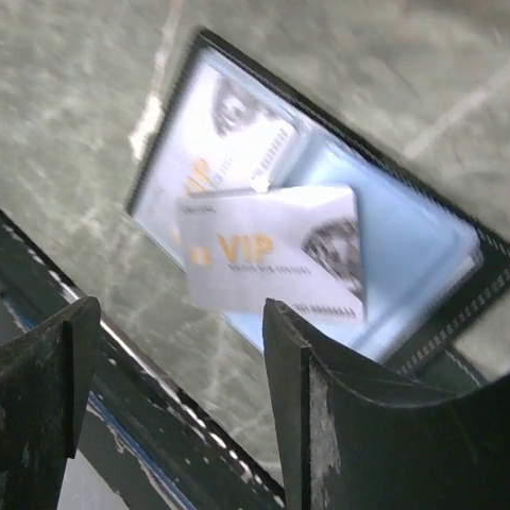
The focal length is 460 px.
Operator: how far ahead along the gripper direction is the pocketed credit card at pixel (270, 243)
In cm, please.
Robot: 4.4 cm
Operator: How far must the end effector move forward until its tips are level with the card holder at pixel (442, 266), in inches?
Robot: 0.6 in
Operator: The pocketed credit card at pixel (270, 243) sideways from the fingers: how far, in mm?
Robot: right 35 mm
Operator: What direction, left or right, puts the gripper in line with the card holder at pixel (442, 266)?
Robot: right
